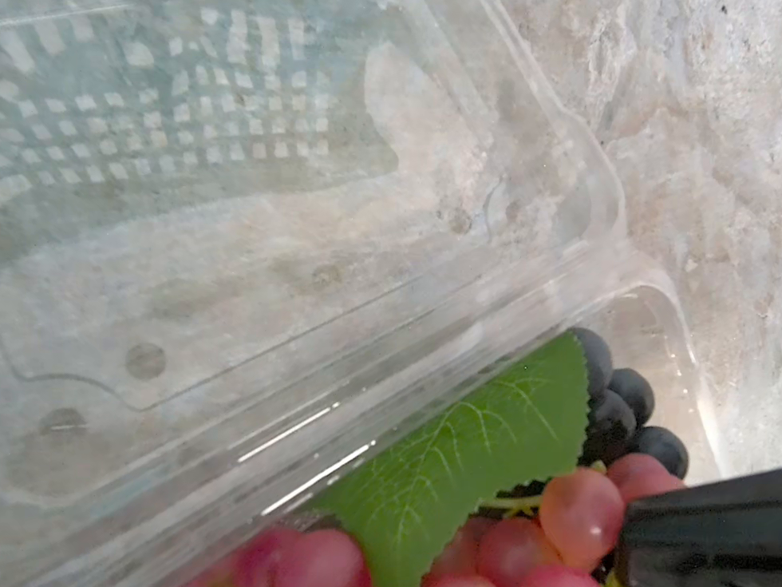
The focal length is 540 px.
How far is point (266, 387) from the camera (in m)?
0.15
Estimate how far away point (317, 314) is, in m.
0.16
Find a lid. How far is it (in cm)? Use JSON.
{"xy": [138, 138], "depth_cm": 13.8}
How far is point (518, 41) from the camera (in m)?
0.20
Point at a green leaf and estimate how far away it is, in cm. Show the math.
Pixel: (505, 438)
Opposite edges: (364, 552), (587, 401)
Size in the image = sqrt((587 - 364)^2 + (552 - 401)^2) = 269 px
True size ≈ 5.6 cm
Distance from the camera = focal length * true size / size in the image = 540 * 5.6 / 269 = 11.2 cm
